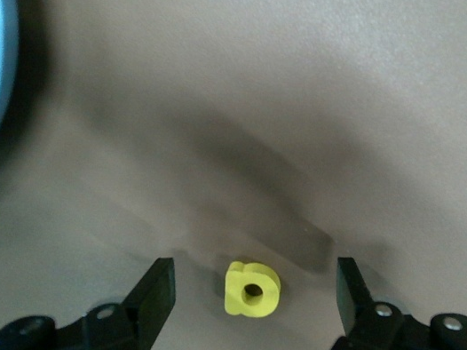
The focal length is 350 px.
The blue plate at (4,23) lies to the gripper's left.
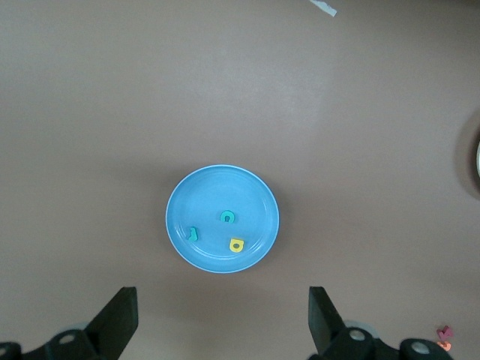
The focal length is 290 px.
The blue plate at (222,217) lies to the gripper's left.
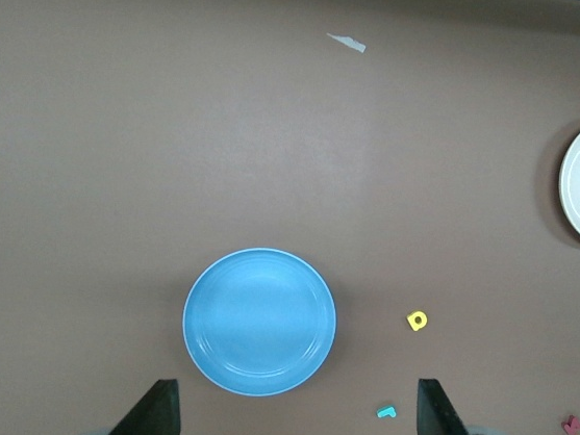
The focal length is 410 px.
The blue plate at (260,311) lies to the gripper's left.
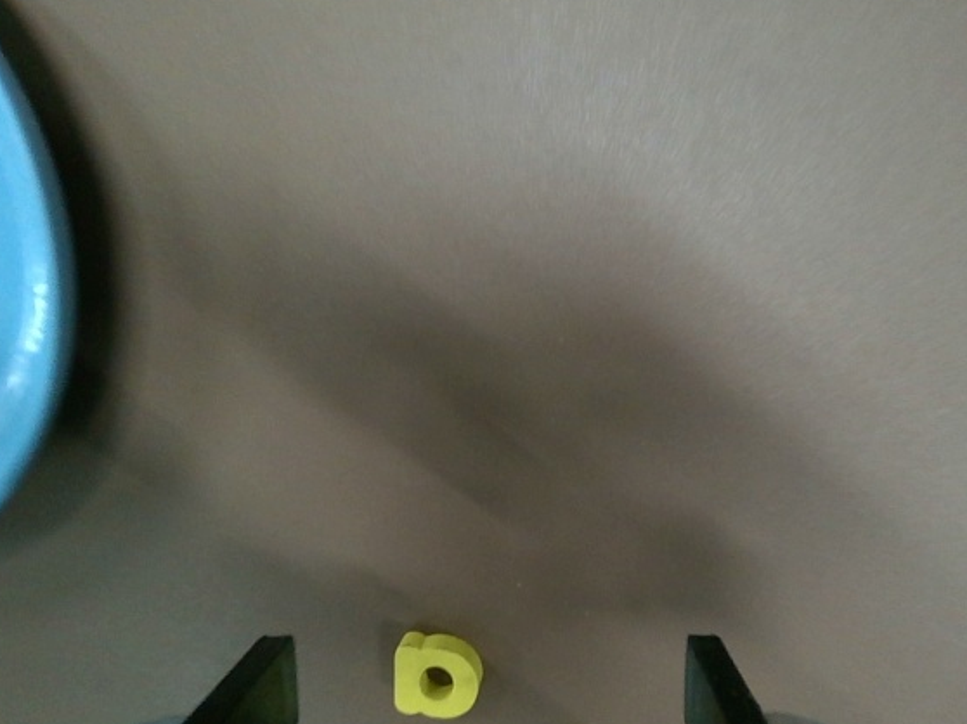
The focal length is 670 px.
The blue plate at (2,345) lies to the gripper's left.
